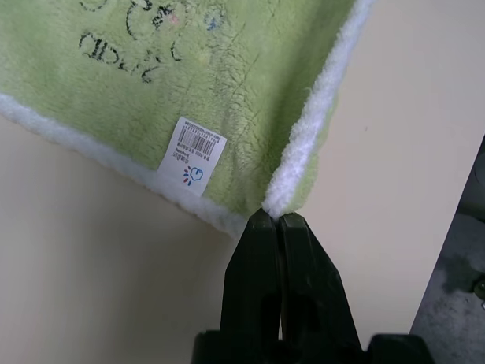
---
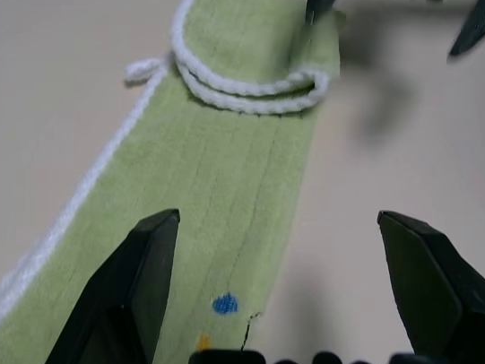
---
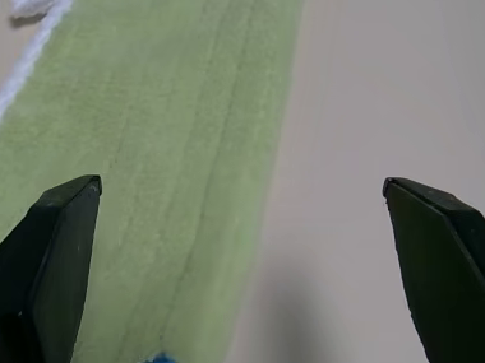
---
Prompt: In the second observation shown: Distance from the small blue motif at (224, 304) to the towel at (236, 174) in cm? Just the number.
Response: 7.7

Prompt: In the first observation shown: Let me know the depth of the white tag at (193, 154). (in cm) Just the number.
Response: 15.3

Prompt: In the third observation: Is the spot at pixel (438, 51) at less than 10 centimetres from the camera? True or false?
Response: false

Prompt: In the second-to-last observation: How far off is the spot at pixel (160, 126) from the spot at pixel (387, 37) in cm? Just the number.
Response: 22.8

